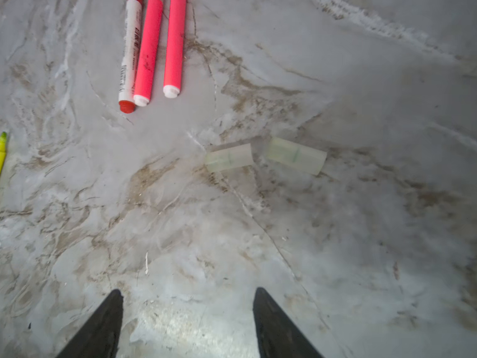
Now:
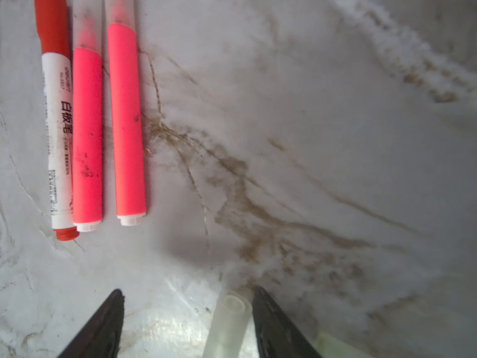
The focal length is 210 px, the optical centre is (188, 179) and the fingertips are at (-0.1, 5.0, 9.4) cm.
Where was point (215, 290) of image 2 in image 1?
[217, 132]
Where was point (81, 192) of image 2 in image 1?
[141, 77]
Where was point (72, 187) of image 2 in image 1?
[135, 76]
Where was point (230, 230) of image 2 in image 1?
[229, 96]
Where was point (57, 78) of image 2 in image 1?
[134, 14]
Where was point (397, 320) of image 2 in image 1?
[311, 128]
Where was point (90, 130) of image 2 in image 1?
[152, 43]
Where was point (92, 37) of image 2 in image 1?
out of view
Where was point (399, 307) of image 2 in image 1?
[312, 121]
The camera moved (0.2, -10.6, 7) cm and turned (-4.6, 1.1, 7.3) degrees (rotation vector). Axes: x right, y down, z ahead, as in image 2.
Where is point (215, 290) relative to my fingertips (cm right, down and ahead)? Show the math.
In image 1: (217, 132)
Lens distortion: small
Corrected for the turn = (217, 132) rotated by (4.6, -1.1, -7.3) degrees = (206, 111)
Shift in y = 111 - 290 = -179 px
Pixels from centre = 111 - 179 = -68 px
Depth = (focal length * move down - pixels from centre * move ahead) / shift = (210 * (-10.6) - (-68) * 7) / (-179) = (-2226 - (-476)) / (-179) = -1750 / (-179) = 9.8 cm
Right of the camera: about 1.3 cm
Down from the camera: about 4.9 cm
Offset = (right, down, depth) - fingertips = (1.3, 4.9, 9.8) - (-0.1, 5.0, 9.4) = (1.4, -0.1, 0.4) cm
Between the fingers? yes
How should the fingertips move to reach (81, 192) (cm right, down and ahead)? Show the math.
In image 1: (141, 77)
Lens distortion: small, but non-square pixels can throw off triangulation
Depth by eye: about 12.0 cm
Right of the camera = (x - centre x) * depth / focal length = (81 - 188) * 12.0 / 210 = -6.1 cm
Down from the camera = (y - centre y) * depth / focal length = (192 - 179) * 12.0 / 210 = 0.7 cm
Offset = (right, down, depth) - fingertips = (-6.1, 0.7, 12.0) - (-0.1, 5.0, 9.4) = (-6.0, -4.3, 2.6) cm
Between the fingers? no
